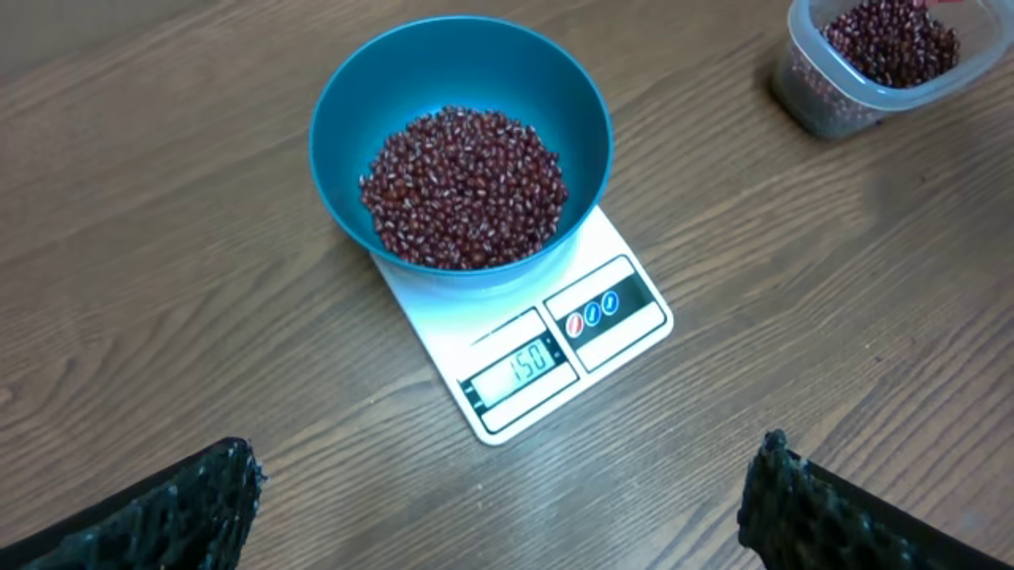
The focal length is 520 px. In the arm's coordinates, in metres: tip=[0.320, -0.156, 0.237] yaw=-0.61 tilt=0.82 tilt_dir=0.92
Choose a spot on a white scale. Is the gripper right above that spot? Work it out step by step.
White scale: pixel (526, 338)
Where the gripper would land: (489, 477)
Gap right in the image: about 0.022 m
Gap up in the image: about 0.085 m
Image right, in the arm's axes = (cos(yaw), sin(yaw)) = (cos(-0.61), sin(-0.61)) = (0.820, -0.573)
Image up, in the arm's axes = (-sin(yaw), cos(yaw)) = (0.573, 0.820)
Move = gap right * image right + gap up * image up = 0.022 * (0.820, -0.573) + 0.085 * (0.573, 0.820) = (0.067, 0.057) m
Target = tip + move = (0.320, -0.156) + (0.067, 0.057) = (0.387, -0.099) m
Length of the move = sqrt(0.067^2 + 0.057^2) = 0.088 m
Lined up (within 0.02 m)? 0.088 >= 0.02, so no
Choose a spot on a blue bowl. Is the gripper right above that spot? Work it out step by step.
Blue bowl: pixel (472, 62)
Where the gripper would land: (489, 477)
Gap right in the image: about -0.016 m
Gap up in the image: about 0.252 m
Image right, in the arm's axes = (cos(yaw), sin(yaw)) = (cos(-0.61), sin(-0.61)) = (0.820, -0.573)
Image up, in the arm's axes = (-sin(yaw), cos(yaw)) = (0.573, 0.820)
Move = gap right * image right + gap up * image up = -0.016 * (0.820, -0.573) + 0.252 * (0.573, 0.820) = (0.131, 0.216) m
Target = tip + move = (0.320, -0.156) + (0.131, 0.216) = (0.451, 0.060) m
Length of the move = sqrt(0.131^2 + 0.216^2) = 0.253 m
Lined up (within 0.02 m)? 0.253 >= 0.02, so no
